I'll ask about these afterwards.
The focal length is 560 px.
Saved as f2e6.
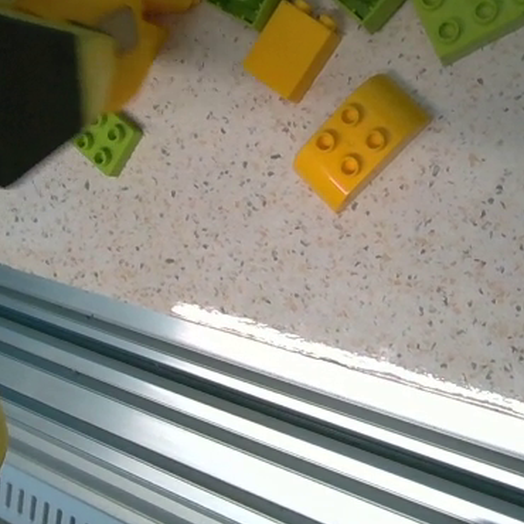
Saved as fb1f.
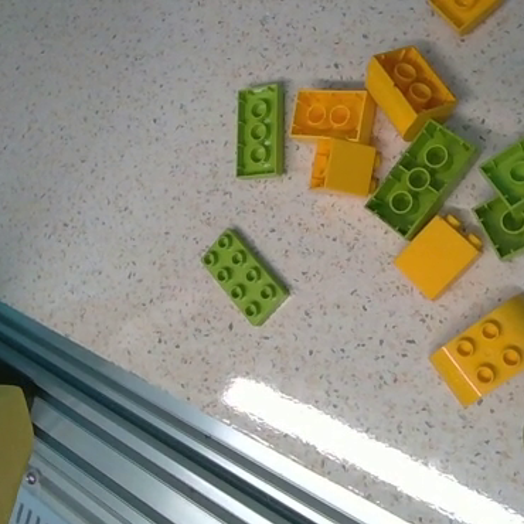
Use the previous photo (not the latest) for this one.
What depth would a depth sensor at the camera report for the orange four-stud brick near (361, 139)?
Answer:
From the look of it, the orange four-stud brick near (361, 139) is 24.8 centimeters from the camera.
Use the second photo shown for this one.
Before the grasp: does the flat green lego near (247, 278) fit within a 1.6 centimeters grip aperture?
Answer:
No
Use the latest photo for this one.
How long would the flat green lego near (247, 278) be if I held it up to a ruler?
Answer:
In the real world, the longest dimension of the flat green lego near (247, 278) is about 6.3 centimeters.
